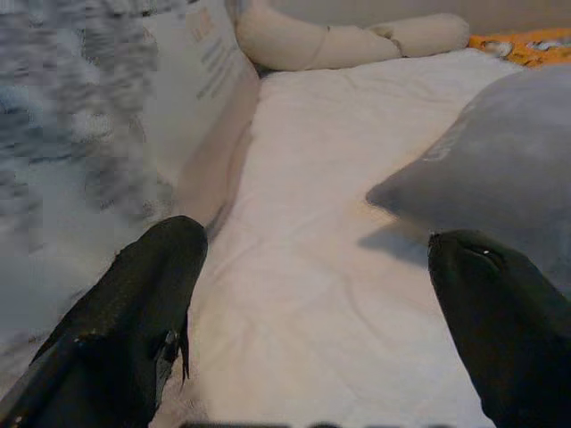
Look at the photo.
Straight-line distance, the spot at pixel column 193, row 113 to the spot at pixel column 359, row 289? Measure in centimeters. A rough figure will do. Tell me briefly.
About 34 cm, straight-line.
Is the spot at pixel column 213, row 72 located more distant from the camera compared to the spot at pixel column 193, row 113? Write 1 for yes and 0 for no.
1
How far would I have to move to get from the spot at pixel column 123, row 96 to the spot at pixel column 213, row 72 in a straight line? Measure in centimeters. A rough figure will do. Answer in a sentence.
It comes to 33 cm.
